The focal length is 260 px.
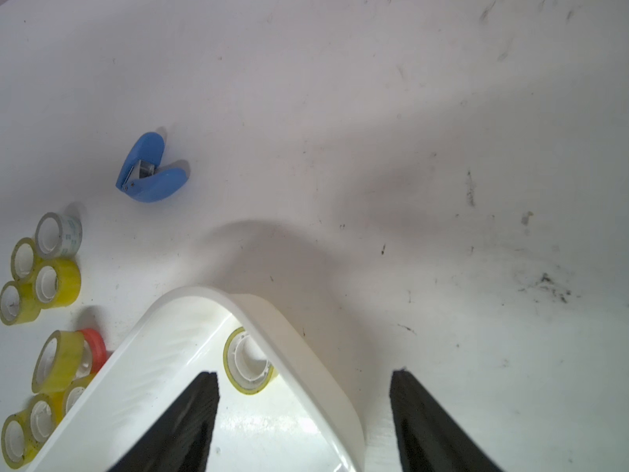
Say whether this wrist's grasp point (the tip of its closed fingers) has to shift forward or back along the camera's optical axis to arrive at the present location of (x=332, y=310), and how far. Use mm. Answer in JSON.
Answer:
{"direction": "forward", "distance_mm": 97}

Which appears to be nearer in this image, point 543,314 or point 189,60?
point 543,314

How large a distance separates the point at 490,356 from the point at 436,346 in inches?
1.15

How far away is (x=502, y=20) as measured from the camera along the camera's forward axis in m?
0.18

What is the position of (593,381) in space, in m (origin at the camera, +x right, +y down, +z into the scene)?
(0.149, 0.073, 0.151)

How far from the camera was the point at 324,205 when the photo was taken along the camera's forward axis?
201mm

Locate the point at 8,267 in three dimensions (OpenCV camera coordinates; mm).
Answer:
(-381, 37, 309)

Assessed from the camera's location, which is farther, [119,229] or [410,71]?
[119,229]

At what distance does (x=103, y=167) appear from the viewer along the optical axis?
275 mm

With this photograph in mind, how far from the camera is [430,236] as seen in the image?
0.588 ft

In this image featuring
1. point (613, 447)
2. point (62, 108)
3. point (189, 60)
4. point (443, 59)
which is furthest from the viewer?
point (62, 108)

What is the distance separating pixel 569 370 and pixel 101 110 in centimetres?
45.0

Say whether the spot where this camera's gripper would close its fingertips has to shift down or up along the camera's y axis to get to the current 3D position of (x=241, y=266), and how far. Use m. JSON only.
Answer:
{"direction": "up", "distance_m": 0.026}

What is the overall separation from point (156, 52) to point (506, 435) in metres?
0.41

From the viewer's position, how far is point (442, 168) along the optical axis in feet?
0.59

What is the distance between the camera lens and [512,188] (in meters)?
0.17

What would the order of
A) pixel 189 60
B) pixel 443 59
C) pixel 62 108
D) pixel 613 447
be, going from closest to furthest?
pixel 613 447, pixel 443 59, pixel 189 60, pixel 62 108

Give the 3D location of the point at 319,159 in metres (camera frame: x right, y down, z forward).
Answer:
(0.003, -0.055, 0.206)

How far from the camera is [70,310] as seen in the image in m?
0.27

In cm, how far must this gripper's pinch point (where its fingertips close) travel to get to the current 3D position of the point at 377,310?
10.0

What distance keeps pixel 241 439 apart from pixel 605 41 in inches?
13.46

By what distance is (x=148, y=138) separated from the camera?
0.23 m

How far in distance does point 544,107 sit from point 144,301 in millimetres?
335

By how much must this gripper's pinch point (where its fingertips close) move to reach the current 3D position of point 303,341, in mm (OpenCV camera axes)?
(-4, 22, 100)

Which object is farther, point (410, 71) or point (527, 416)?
point (410, 71)

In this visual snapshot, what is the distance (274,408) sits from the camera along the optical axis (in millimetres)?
198

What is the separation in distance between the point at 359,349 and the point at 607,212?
0.16 m
